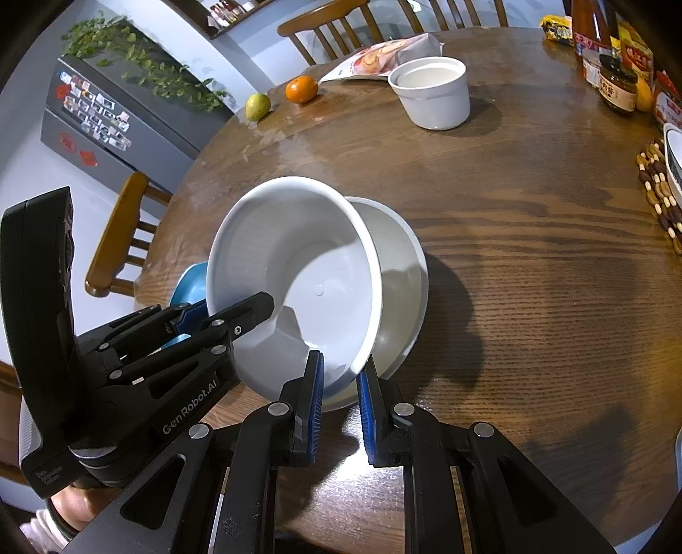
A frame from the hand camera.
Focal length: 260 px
**Question:** Point column 127, row 388 or the tilted bowl at column 298, row 264: which one is farther away from the camera?
**Answer:** The tilted bowl at column 298, row 264, I'd say.

**Question:** Point column 289, row 457 or point column 219, row 324: which one is farther away from the camera?
**Answer:** Point column 219, row 324, I'd say.

**Question:** Point column 285, row 321 or point column 130, row 165: which one is farther away from the camera?
**Answer:** Point column 130, row 165, I'd say.

**Question:** Point column 365, row 360 or point column 504, row 365: which one is farther away from the camera?
**Answer:** Point column 504, row 365, I'd say.

**Question:** Distance of point column 219, row 324 relative to point column 365, row 360?
**Answer:** Close to 78 mm.

**Question:** What is the distance between point column 130, row 165 and the tilted bowl at column 298, row 264, measured point to point?
**Answer:** They're about 1648 mm apart.

